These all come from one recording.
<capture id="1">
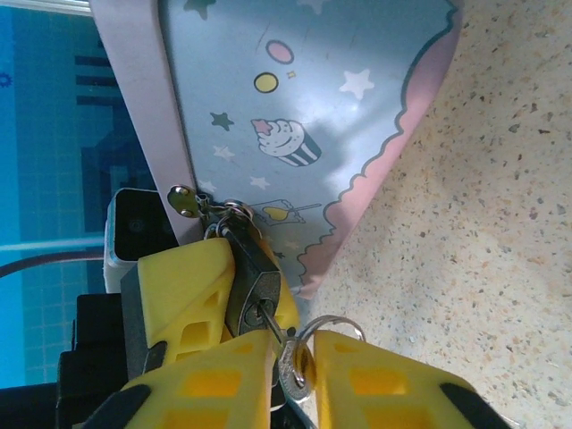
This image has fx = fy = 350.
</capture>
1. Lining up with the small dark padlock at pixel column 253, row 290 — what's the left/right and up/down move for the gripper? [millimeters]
12 left and 3 up
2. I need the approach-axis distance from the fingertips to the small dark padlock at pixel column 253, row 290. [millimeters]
20
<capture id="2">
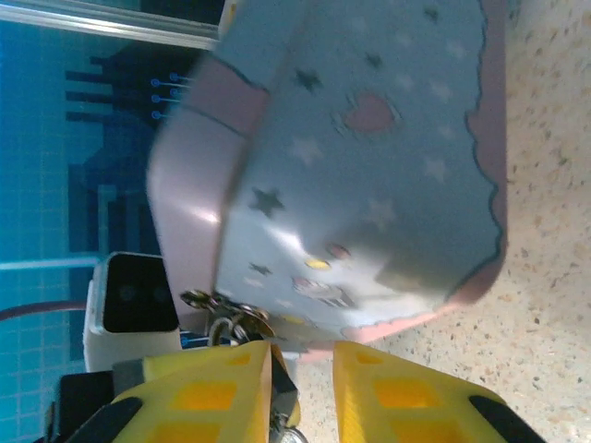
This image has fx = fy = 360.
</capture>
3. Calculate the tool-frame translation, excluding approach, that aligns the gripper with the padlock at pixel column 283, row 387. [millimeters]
6 left and 27 down
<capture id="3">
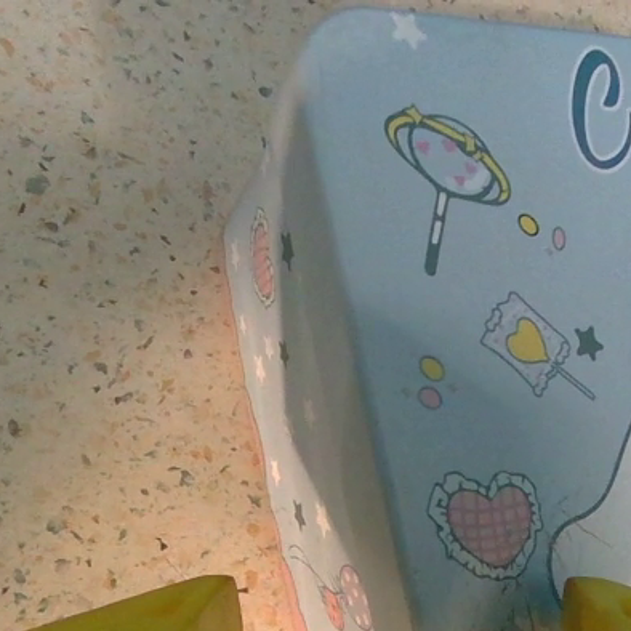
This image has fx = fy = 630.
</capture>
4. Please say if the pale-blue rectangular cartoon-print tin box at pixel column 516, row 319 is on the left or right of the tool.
right
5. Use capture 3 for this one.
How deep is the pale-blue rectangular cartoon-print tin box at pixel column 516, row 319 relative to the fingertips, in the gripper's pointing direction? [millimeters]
27
